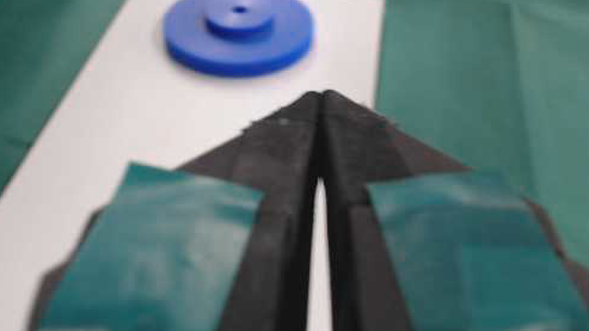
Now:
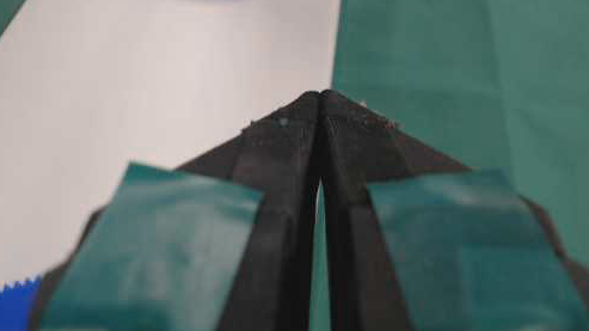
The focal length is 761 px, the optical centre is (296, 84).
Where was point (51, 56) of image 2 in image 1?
[86, 160]
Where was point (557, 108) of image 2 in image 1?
out of view
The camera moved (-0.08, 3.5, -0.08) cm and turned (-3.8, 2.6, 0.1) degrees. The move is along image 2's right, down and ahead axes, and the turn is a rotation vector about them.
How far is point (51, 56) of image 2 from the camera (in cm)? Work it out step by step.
Same point in image 1: (86, 160)
Lens distortion: small
Corrected for the turn = (86, 160) rotated by (3.8, -2.6, -0.1) degrees = (49, 110)
Disparity in y = 110 - 56 = 54 px
Pixels from centre = 110 - 84 = 26 px
Depth = (focal length × move down - pixels from centre × move ahead) / disparity = (761 × 3.5 - 26 × (-0.08)) / 54 = (2663.5 - (-2.08)) / 54 = 2665.58 / 54 = 49.4 cm
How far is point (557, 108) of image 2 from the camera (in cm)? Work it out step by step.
Same point in image 1: out of view, so can't triangulate
Estimated depth ≈ 49.2 cm
